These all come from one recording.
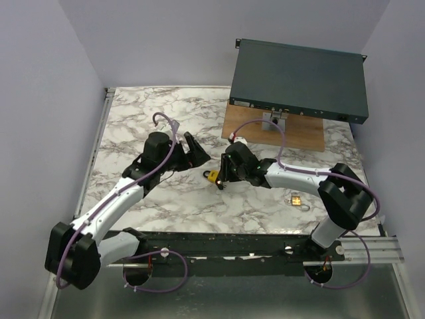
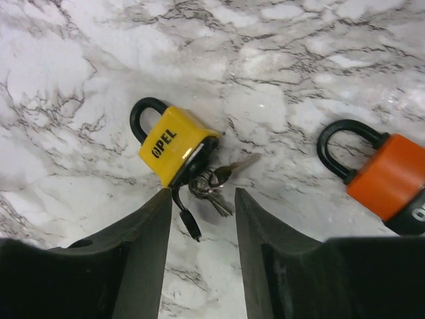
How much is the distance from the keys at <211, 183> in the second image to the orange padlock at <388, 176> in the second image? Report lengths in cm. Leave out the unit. 10.8
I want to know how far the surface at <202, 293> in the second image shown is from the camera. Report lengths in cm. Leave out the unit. 21.6
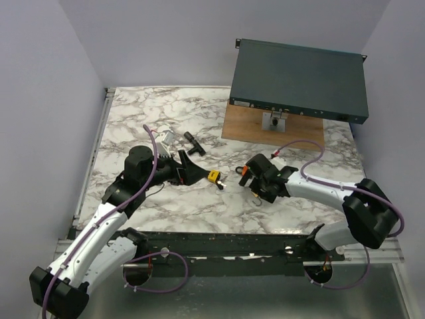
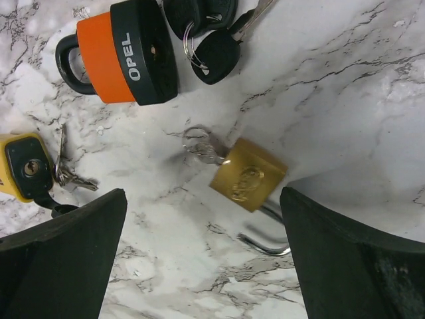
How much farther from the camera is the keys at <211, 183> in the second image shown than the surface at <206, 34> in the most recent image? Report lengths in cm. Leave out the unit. 6.7
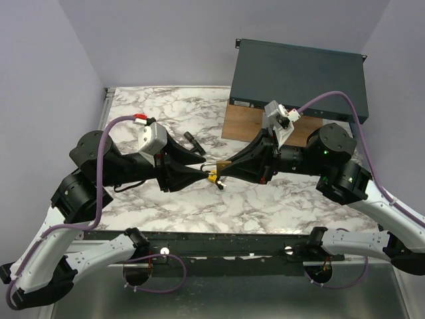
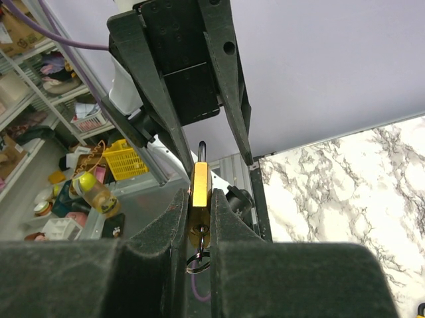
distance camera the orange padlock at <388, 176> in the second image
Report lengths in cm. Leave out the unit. 13.5
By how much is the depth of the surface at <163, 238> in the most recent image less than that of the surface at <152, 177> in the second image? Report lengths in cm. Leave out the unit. 13.1
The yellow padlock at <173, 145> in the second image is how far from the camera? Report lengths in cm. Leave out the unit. 16.7
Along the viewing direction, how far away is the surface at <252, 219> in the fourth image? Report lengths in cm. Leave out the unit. 16.8
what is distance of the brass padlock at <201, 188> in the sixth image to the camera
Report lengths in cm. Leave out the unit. 12.7
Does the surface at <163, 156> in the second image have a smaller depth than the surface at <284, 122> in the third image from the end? Nope.
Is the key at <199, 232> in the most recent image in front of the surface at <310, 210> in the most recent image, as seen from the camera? Yep.
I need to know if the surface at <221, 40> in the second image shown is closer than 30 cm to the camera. Yep.
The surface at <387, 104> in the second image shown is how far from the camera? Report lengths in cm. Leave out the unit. 14.7
